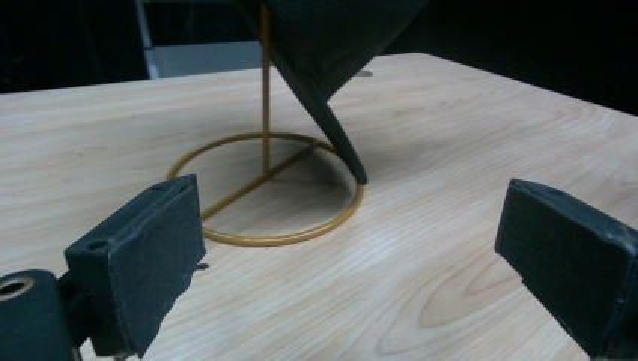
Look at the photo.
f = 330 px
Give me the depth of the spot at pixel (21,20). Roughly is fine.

I'd estimate 1.37 meters.

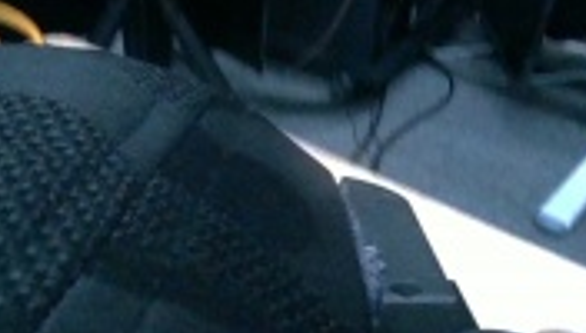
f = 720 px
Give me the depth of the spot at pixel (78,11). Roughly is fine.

I'd estimate 1.58 meters.

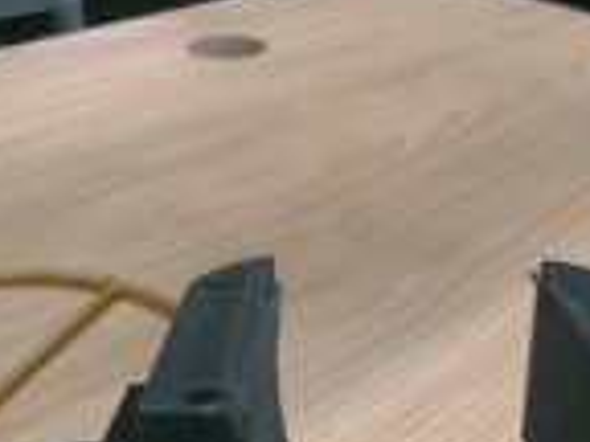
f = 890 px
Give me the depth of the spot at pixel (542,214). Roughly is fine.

I'd estimate 0.38 meters.

